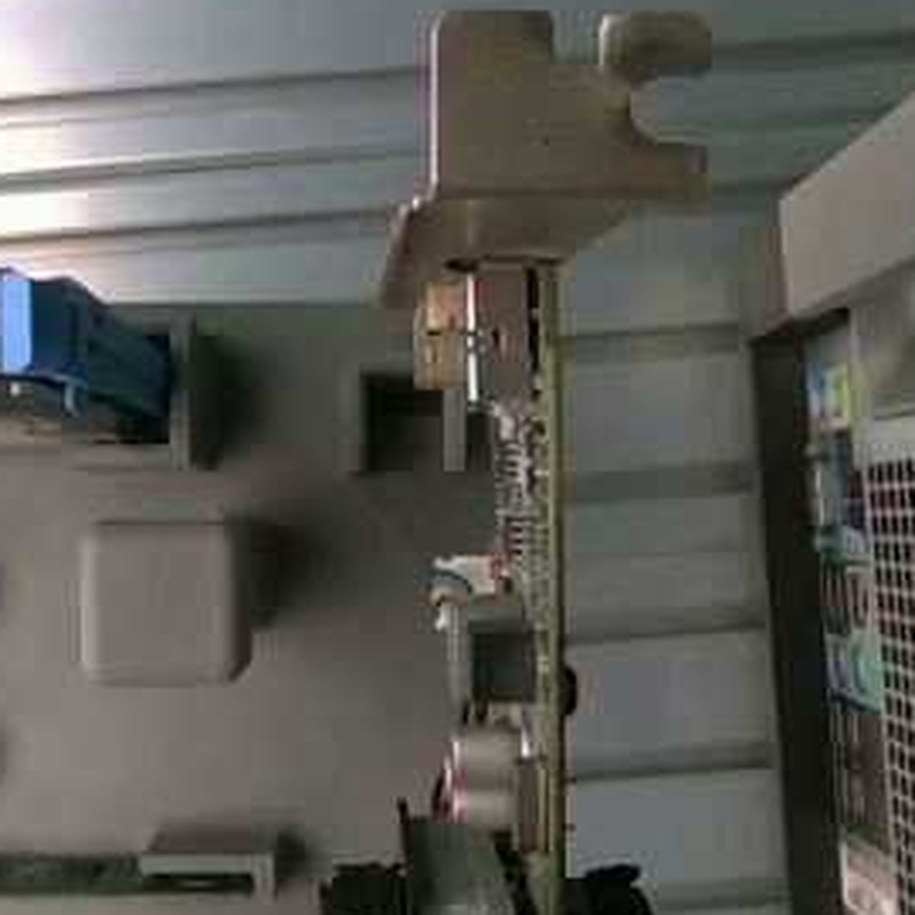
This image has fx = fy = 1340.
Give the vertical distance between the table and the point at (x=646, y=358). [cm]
Its height is 0.0 cm.

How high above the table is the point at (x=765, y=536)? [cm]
It's 1.5 cm up.

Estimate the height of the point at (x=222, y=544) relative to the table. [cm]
It's 14.4 cm up.

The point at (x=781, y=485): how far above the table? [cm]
It's 1.6 cm up.

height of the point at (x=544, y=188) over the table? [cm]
Its height is 25.6 cm.

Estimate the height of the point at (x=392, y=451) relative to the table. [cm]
It's 1.9 cm up.

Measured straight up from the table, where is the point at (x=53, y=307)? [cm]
Its height is 15.7 cm.

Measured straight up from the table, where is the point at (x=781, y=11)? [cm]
Its height is 0.0 cm.

